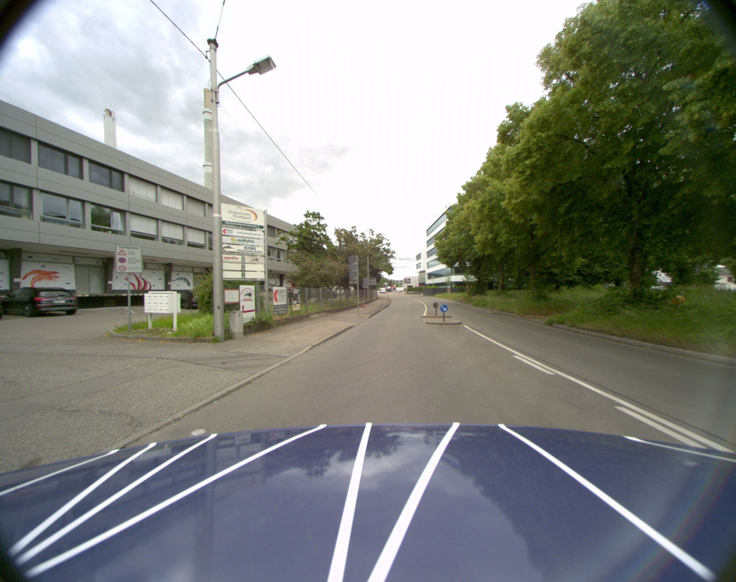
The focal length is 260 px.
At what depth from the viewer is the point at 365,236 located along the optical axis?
2248 inches

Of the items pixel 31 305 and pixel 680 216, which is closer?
pixel 680 216

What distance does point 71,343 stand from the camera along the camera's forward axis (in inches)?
326

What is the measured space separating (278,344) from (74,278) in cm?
2319

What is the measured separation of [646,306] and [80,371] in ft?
54.5

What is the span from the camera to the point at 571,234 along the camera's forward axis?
13163 mm

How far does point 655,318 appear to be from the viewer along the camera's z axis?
8637 millimetres

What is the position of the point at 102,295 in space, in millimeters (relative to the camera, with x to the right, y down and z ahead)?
(-21014, 150, 20308)

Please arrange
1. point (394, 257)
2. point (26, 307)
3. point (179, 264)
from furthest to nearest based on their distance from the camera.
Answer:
point (394, 257)
point (179, 264)
point (26, 307)

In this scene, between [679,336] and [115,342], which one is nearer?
[679,336]

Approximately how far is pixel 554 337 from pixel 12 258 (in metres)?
32.1

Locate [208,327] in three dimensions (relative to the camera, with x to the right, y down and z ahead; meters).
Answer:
(-5.46, 1.14, 8.76)

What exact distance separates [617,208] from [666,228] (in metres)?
1.74

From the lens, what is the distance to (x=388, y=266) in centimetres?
5263

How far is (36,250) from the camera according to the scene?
17554 millimetres

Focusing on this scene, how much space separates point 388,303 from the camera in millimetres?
38385

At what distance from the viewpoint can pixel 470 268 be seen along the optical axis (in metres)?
34.3

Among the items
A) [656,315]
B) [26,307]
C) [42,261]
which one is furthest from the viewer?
[42,261]

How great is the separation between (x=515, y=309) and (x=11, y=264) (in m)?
34.1

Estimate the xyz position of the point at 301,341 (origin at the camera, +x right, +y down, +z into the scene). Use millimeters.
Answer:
(-2423, 1702, 9297)

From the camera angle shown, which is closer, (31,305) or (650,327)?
(650,327)

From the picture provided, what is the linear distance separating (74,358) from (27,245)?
18.1m

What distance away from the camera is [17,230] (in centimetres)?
1554
